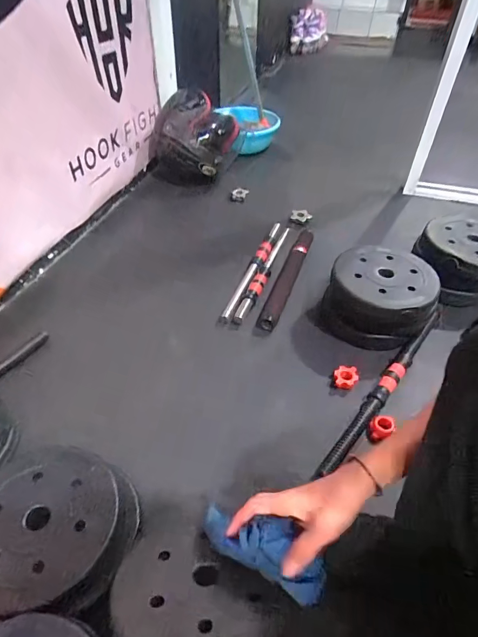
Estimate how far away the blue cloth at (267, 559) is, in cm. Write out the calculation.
Endpoints: (207, 509), (325, 584)
Actual span ≈ 16.7 cm
Apparent span = √((325 − 207)² + (584 − 509)²) = 140 px
Focal length ≈ 390 px
Distance = focal length × actual span ÷ apparent span = 390 × 16.7 ÷ 140 = 46.5 cm
